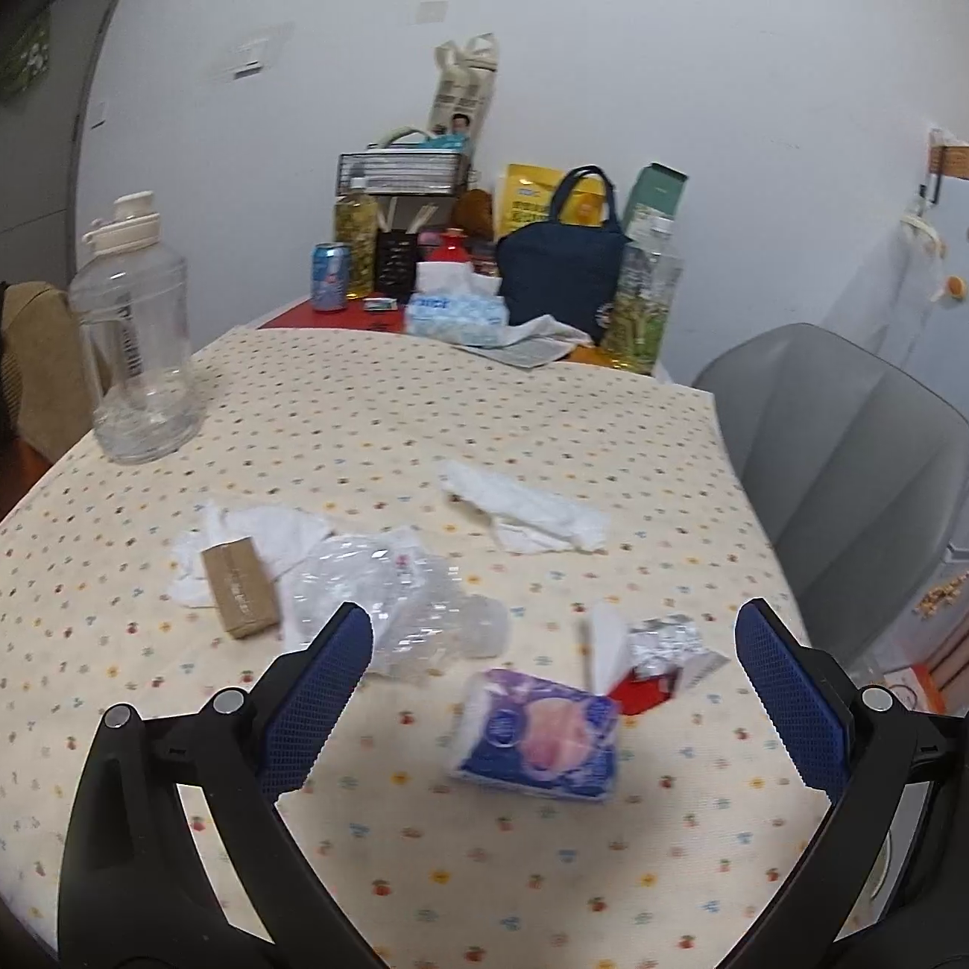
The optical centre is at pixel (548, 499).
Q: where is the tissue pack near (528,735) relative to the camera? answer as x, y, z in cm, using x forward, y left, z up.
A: [17.9, 1.0, -11.3]
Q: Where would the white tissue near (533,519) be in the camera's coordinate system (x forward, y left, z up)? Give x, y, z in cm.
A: [29.8, 1.2, -2.8]
